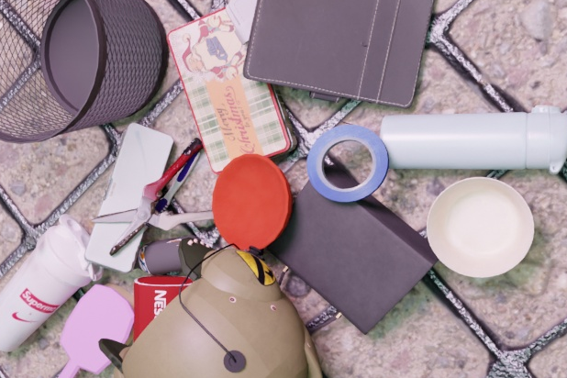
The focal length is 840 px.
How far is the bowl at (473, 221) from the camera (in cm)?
98.4
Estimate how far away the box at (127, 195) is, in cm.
113.4
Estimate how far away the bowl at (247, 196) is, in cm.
105.6
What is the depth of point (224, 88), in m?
1.072
